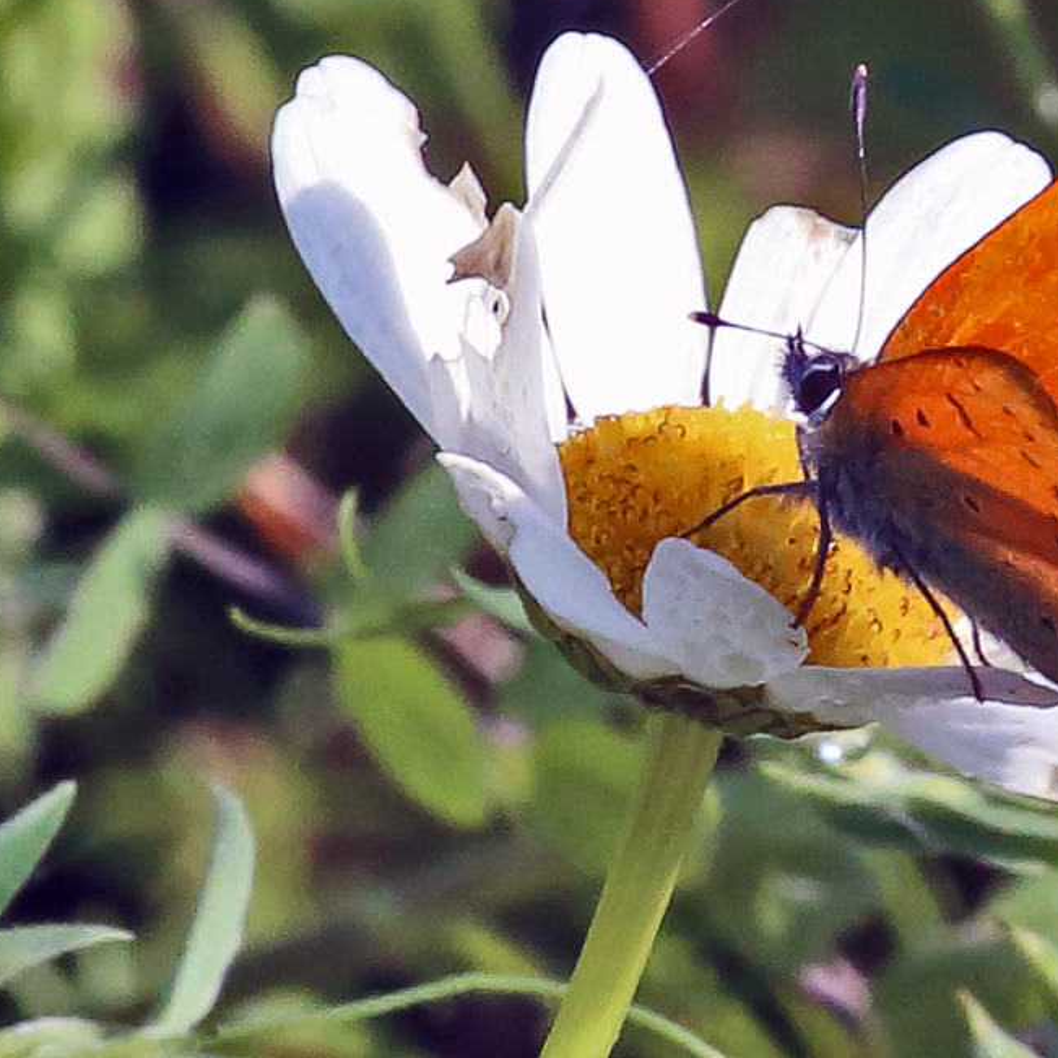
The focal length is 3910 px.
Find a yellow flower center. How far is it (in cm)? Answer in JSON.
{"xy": [756, 535], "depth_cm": 11.4}
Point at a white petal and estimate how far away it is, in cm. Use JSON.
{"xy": [379, 233], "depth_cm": 10.7}
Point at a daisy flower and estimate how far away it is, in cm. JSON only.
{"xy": [685, 420], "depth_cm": 11.7}
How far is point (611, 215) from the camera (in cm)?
12.1
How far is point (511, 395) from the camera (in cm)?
10.1
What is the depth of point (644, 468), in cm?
11.4
